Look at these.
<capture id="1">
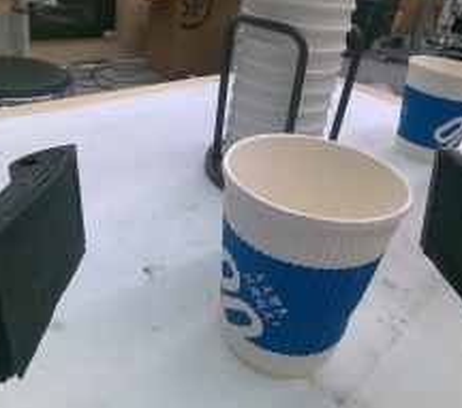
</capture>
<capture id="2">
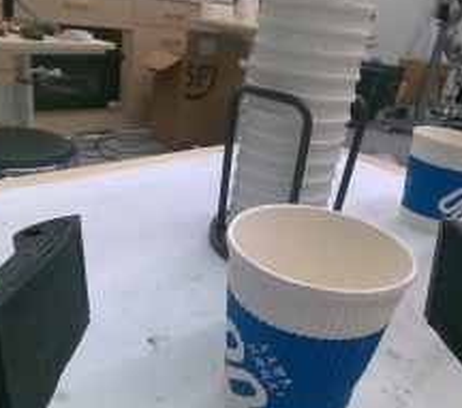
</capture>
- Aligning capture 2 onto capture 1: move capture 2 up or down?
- Up
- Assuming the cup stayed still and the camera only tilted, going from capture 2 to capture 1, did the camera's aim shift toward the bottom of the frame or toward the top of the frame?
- Toward the bottom of the frame
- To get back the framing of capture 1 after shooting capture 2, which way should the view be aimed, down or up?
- Down
